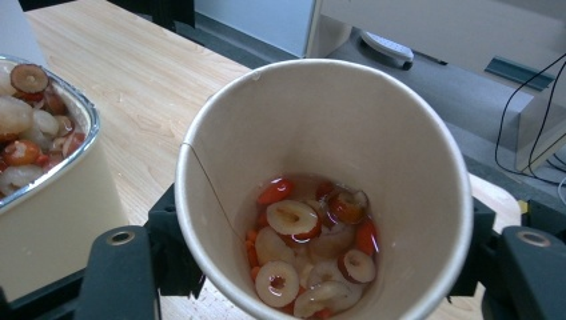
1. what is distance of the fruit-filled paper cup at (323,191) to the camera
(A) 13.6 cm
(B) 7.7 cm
A
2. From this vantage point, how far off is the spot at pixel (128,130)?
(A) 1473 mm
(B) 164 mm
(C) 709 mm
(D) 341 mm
D
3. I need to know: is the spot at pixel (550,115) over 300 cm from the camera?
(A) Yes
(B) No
B
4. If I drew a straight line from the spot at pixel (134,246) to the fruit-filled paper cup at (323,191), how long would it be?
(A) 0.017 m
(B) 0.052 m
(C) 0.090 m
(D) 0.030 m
C
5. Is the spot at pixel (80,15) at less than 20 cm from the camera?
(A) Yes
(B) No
B
